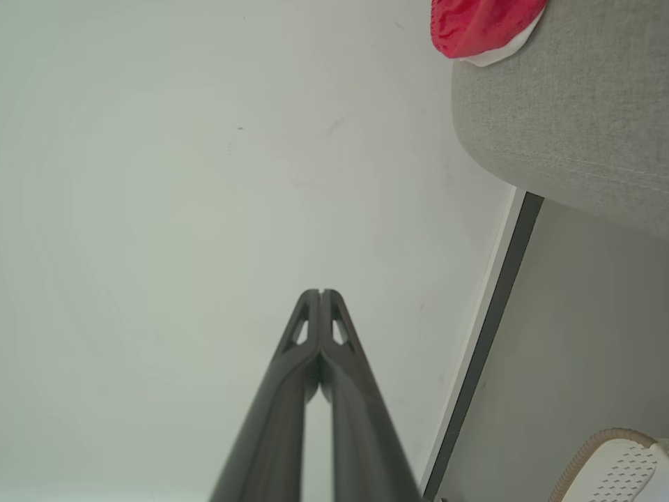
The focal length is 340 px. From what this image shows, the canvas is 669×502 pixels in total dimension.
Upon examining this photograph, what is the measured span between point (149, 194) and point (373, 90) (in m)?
0.442

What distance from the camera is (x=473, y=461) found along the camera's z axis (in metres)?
0.842

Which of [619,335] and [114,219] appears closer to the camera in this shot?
[619,335]

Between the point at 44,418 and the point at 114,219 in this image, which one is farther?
the point at 44,418

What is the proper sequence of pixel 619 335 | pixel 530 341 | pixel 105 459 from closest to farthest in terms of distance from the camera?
pixel 619 335 < pixel 530 341 < pixel 105 459

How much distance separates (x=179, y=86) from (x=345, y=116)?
280mm

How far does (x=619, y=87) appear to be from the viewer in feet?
0.578

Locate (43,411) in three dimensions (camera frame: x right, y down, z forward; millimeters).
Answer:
(-718, 393, 760)

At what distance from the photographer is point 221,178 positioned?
0.625 meters

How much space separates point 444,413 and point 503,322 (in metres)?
0.284

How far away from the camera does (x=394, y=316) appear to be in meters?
0.749

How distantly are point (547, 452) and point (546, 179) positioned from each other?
0.603 m

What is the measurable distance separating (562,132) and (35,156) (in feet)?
2.532

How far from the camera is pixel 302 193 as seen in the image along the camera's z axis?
0.644 metres

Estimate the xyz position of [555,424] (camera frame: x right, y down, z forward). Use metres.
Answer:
(0.412, 0.323, 0.607)

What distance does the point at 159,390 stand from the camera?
0.768m

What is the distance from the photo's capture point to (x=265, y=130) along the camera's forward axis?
604 millimetres

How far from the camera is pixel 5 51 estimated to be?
1.726ft

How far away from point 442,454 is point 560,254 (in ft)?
2.035

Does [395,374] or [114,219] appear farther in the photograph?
[395,374]

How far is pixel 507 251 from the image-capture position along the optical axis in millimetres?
713

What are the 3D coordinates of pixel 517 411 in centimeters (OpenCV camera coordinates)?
(39.6, 34.7, 71.4)

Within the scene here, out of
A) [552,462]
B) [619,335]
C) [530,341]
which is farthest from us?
[530,341]
